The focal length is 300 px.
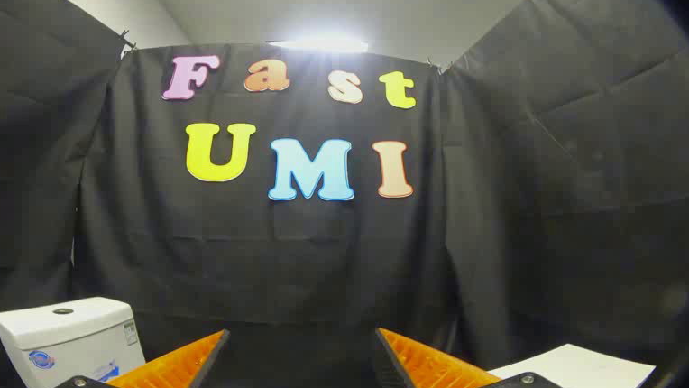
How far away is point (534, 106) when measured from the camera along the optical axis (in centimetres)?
80.8

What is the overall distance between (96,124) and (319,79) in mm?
1186

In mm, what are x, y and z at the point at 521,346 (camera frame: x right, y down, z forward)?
(536, 486, 635)

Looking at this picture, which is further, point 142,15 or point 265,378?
point 142,15

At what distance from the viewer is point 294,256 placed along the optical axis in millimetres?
1082

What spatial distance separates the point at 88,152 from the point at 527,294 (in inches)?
73.45

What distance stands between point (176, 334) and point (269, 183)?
0.824m

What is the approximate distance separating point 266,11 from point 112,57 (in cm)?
152.9

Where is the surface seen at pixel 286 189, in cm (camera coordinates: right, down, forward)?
(-23.2, -2.0, 116.9)

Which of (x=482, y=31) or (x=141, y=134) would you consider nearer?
(x=141, y=134)

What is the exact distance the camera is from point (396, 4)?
199.6 cm

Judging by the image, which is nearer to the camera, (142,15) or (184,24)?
(142,15)

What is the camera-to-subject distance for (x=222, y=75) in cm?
135.0

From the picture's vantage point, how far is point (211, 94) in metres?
1.303

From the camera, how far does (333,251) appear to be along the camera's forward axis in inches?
43.68

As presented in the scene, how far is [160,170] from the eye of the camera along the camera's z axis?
1097 mm

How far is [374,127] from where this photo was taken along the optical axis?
53.36 inches

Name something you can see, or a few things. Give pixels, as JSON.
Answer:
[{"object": "white flat board", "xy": [583, 374]}]
